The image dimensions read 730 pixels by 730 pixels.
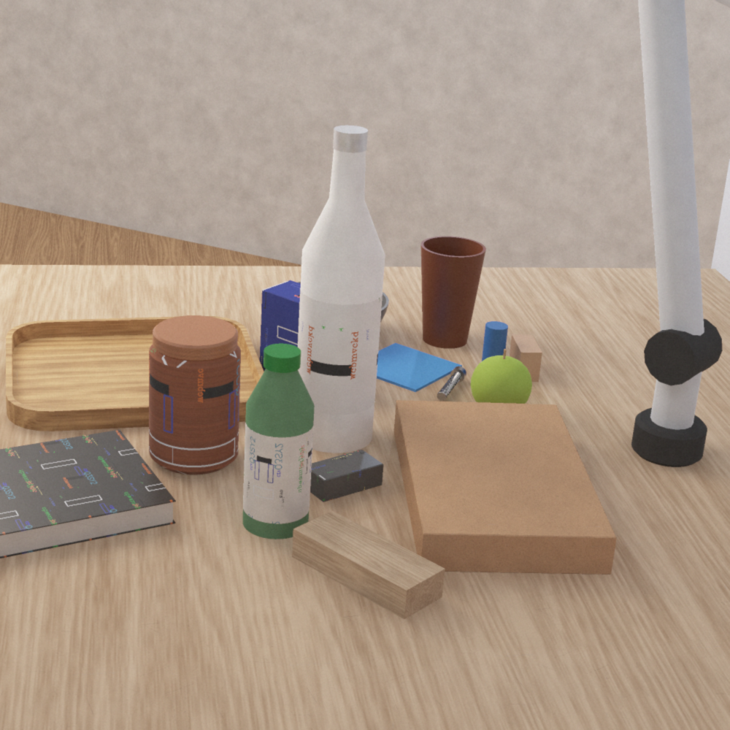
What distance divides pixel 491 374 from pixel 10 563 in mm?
517

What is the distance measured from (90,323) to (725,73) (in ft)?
8.793

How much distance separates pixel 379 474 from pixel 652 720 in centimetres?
36.9

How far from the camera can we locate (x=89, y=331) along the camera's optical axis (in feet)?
4.956

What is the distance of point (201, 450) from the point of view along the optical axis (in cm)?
122.7

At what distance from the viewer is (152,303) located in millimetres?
1624

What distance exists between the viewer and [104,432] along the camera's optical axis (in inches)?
49.58

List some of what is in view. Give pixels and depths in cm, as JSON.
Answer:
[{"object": "box", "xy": [499, 489], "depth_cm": 117.7}, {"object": "bolt", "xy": [452, 382], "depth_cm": 143.8}]

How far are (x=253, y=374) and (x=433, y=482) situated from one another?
0.321 metres

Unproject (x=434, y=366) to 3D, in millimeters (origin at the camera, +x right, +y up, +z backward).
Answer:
(76, -1, -1496)

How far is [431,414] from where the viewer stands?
130.7 cm

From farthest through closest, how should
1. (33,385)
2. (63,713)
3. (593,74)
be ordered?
(593,74), (33,385), (63,713)

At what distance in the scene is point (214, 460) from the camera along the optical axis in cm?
123.7

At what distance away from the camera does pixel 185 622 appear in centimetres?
102.9

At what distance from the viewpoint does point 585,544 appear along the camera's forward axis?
1.114 meters

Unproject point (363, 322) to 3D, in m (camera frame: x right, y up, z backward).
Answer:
(-0.001, 0.039, -1.253)

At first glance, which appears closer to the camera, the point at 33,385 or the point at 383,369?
the point at 33,385

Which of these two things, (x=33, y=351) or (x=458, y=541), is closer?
(x=458, y=541)
